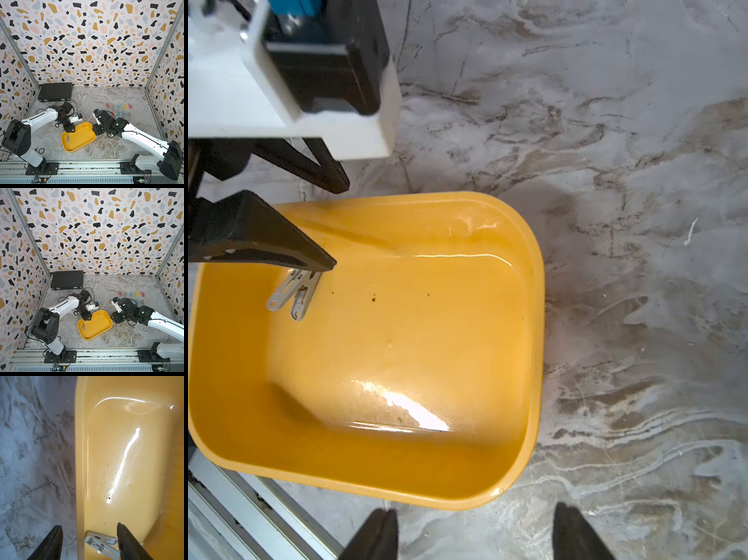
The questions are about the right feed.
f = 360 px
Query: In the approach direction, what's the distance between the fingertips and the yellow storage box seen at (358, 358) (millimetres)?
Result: 179
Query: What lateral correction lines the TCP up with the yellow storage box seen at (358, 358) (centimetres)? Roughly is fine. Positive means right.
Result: -10
